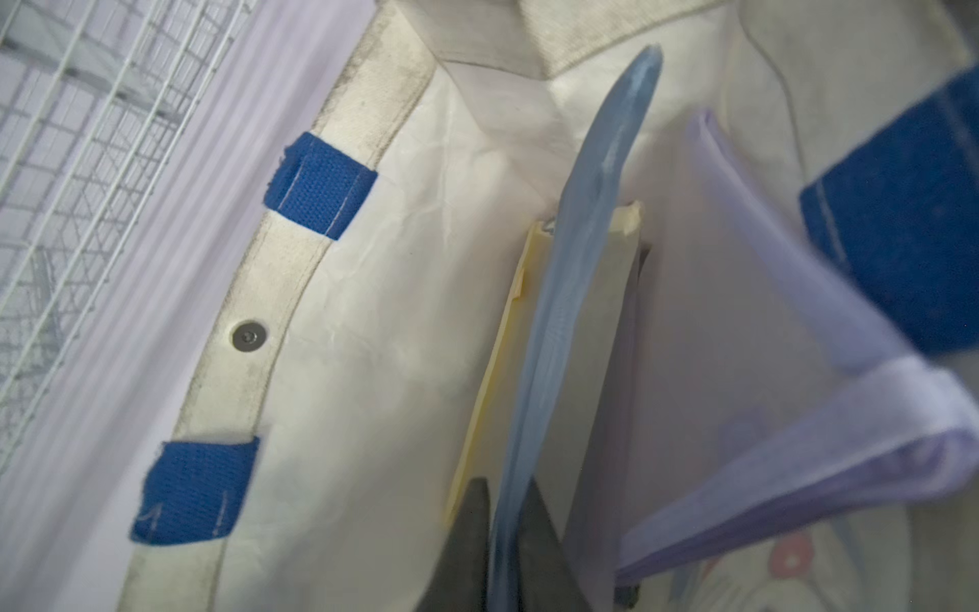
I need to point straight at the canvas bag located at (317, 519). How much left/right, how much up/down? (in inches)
3.7 in to the left / 3.6 in down

